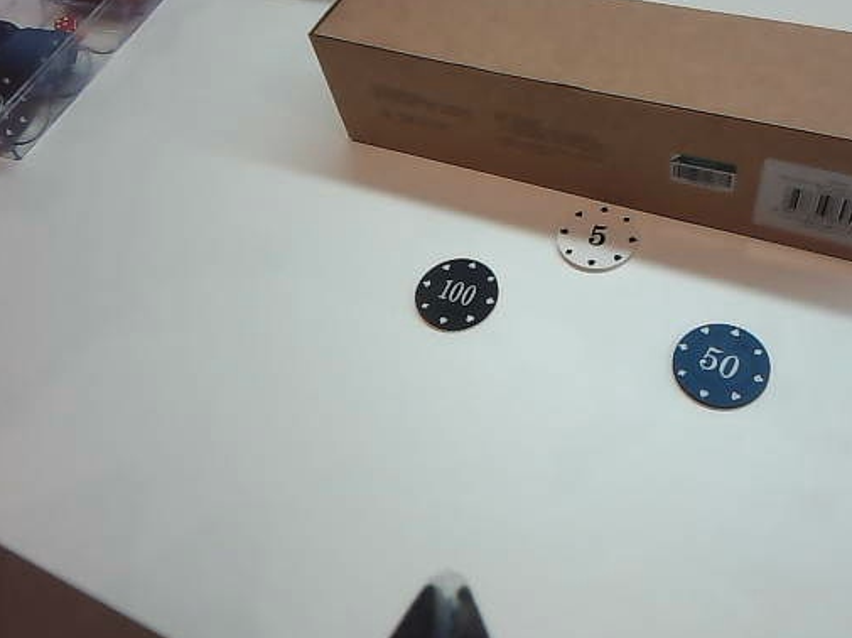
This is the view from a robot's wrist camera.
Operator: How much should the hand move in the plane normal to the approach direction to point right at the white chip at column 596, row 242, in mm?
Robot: right: 40 mm, down: 86 mm
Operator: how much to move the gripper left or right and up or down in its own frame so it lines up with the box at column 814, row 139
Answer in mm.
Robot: right: 117 mm, down: 23 mm
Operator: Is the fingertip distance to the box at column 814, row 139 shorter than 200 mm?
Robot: no
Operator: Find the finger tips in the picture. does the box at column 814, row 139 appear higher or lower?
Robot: higher
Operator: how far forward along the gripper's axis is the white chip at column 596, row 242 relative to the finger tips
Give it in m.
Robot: 0.254 m
